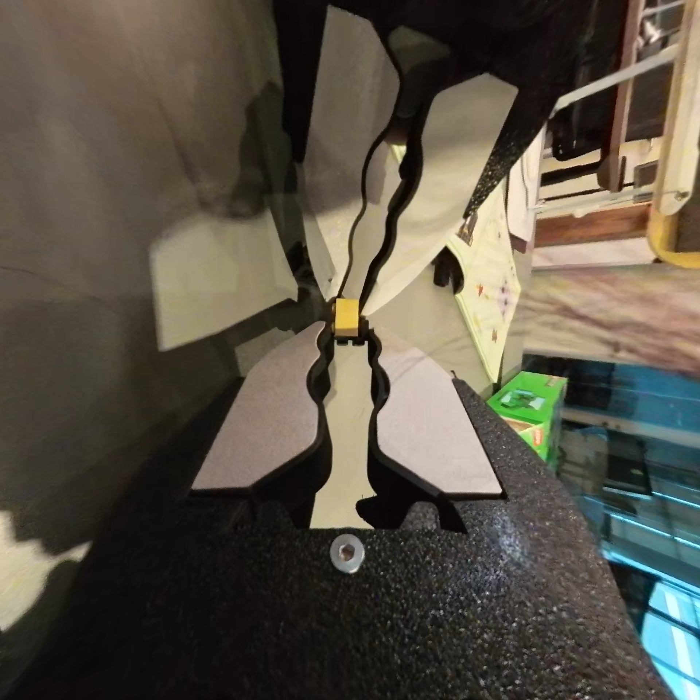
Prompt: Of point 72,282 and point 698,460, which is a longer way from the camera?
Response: Point 698,460 sits farther back.

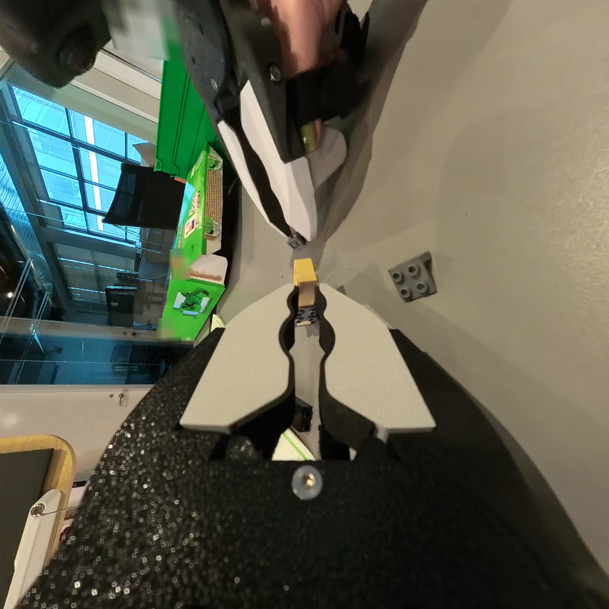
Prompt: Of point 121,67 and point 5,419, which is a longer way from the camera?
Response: Point 121,67 sits farther back.

